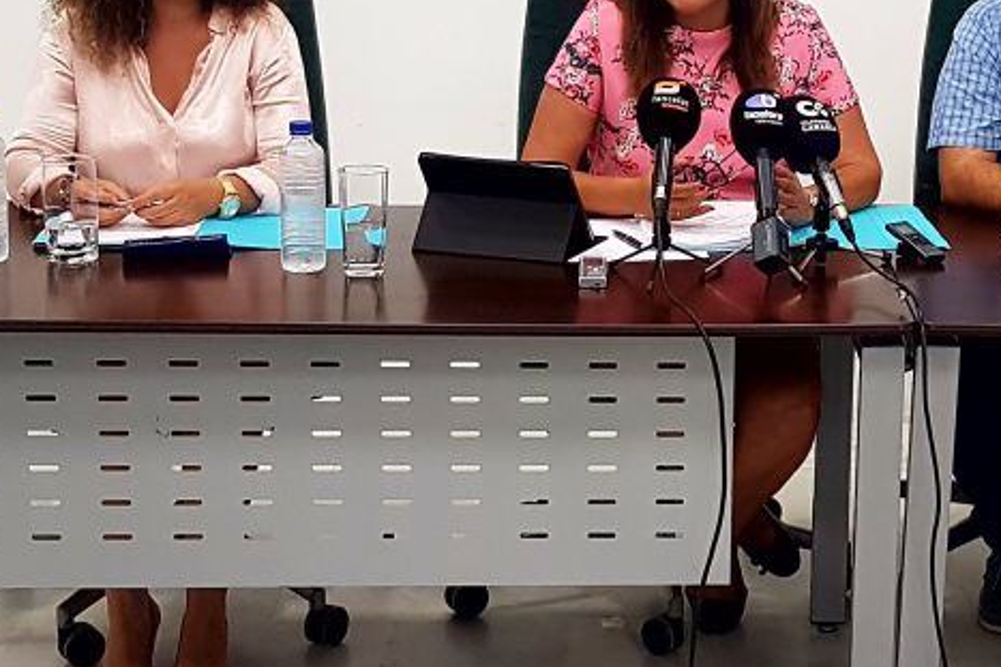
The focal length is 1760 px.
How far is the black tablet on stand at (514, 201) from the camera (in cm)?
238.1
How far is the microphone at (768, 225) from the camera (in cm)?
221.7
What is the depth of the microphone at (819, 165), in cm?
221.5
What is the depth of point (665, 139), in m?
2.225
